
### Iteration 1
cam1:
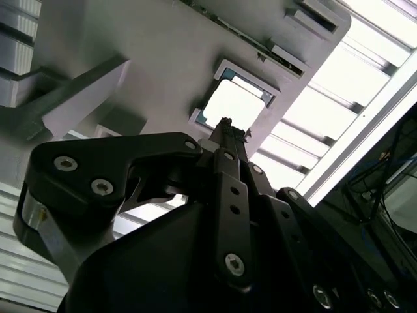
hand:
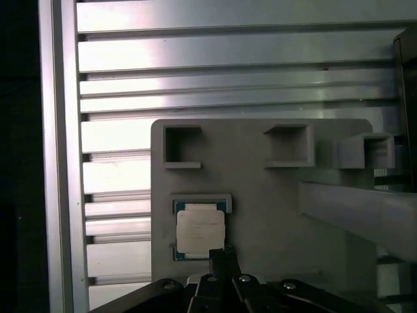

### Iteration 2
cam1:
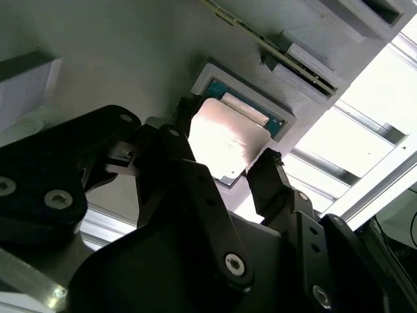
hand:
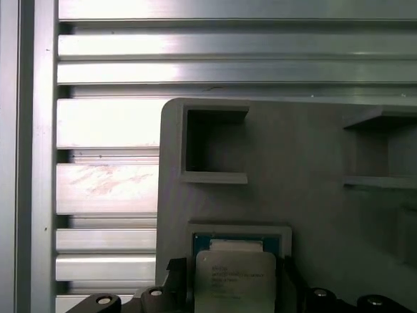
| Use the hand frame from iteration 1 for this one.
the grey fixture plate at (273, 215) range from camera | 0.248 meters |
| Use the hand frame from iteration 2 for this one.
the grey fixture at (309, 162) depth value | 0.166 meters |
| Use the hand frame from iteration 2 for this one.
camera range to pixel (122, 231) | 0.173 meters |
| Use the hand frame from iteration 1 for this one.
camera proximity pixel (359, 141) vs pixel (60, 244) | pixel (359, 141) |
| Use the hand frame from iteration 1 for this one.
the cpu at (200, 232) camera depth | 0.229 meters |
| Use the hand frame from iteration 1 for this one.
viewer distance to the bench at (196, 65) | 0.256 meters |
